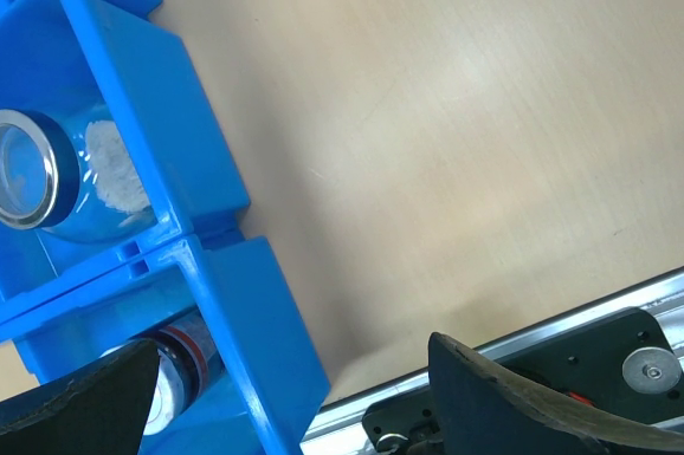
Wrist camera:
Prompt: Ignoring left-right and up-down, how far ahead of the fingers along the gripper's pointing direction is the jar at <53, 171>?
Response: Measured along the approach axis, the fingertips are short of the jar at <53, 171> by 136mm.

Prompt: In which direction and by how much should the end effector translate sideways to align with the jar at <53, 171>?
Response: With respect to the gripper tips, the lateral displacement of the jar at <53, 171> is 136mm left.

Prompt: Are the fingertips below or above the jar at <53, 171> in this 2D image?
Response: In the 2D image, the fingertips are below the jar at <53, 171>.

